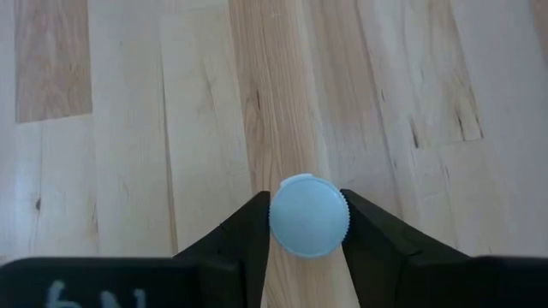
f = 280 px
Set the gripper width for the white cap: how wide is it? Use a full sentence.
For the white cap, the width is 26 mm.
